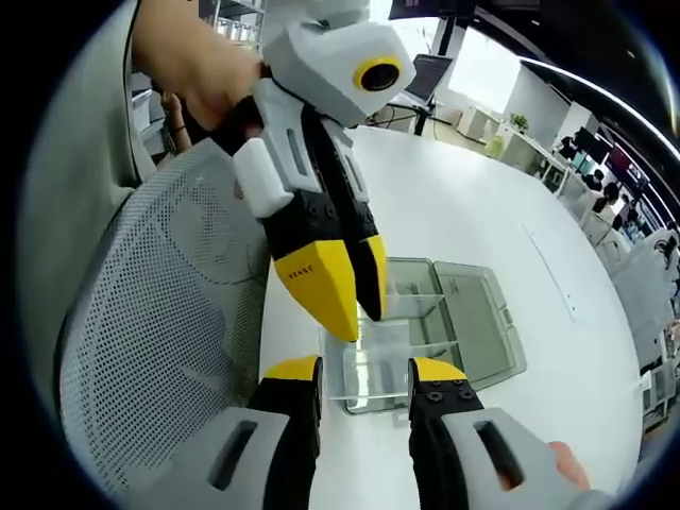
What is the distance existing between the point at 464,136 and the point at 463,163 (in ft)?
14.492

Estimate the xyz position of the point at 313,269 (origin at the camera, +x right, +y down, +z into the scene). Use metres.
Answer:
(-0.017, 0.004, 0.086)

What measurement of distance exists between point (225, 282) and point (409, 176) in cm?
43.8

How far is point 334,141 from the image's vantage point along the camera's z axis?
0.394ft

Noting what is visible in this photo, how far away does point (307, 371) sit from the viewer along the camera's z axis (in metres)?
0.087

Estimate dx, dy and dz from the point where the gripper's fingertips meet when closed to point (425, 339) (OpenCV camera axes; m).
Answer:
(0.070, 0.041, 0.118)

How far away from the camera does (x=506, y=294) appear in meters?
0.312

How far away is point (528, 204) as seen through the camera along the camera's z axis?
0.589 metres

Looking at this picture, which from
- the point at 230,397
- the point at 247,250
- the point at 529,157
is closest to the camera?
the point at 230,397

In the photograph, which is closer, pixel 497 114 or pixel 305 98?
pixel 305 98

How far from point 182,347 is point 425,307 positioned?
26.5 centimetres

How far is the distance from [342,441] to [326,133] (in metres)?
0.253

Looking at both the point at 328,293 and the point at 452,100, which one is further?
the point at 452,100

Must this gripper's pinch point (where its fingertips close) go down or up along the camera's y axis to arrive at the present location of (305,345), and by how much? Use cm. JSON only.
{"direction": "down", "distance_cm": 3.7}

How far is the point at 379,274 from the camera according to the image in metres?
0.123

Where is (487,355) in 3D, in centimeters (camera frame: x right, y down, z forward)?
(16.3, 12.2, 22.7)

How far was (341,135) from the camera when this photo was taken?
0.433 ft

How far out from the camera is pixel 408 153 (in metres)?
0.589

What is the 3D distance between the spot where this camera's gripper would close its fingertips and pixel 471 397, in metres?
0.071

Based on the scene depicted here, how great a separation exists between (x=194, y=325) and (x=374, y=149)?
1.885 ft

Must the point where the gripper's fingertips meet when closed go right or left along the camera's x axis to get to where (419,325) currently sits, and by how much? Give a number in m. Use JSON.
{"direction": "right", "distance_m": 0.064}

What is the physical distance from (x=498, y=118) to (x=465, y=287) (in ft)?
17.537

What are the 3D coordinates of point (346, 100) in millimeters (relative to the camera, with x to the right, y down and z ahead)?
(-6, -89, 103)

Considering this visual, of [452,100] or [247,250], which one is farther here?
[452,100]

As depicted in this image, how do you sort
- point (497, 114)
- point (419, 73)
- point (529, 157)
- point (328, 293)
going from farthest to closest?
point (497, 114) > point (529, 157) > point (419, 73) > point (328, 293)

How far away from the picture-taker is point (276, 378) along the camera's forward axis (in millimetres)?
79

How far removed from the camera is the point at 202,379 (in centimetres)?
15.9
